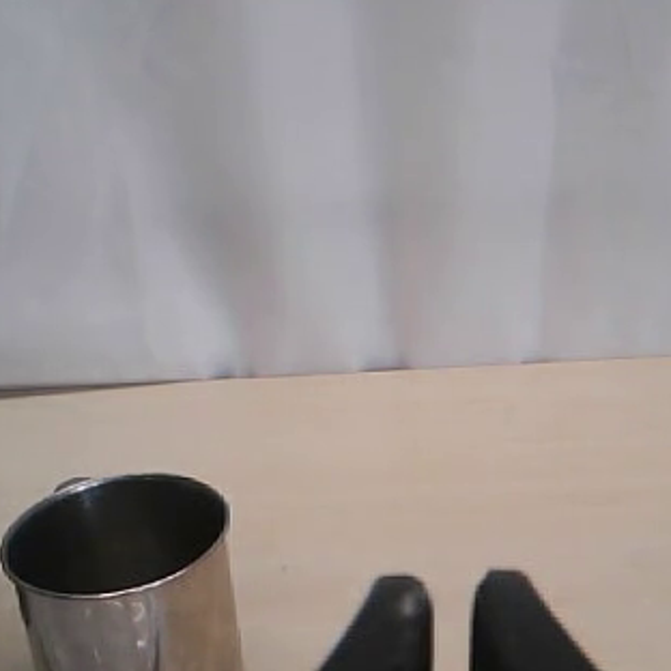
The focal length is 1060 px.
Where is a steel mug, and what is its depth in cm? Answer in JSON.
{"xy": [119, 568], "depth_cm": 44.2}
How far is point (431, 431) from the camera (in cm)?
64.5
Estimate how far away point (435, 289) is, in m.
0.704
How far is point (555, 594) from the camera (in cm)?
49.4
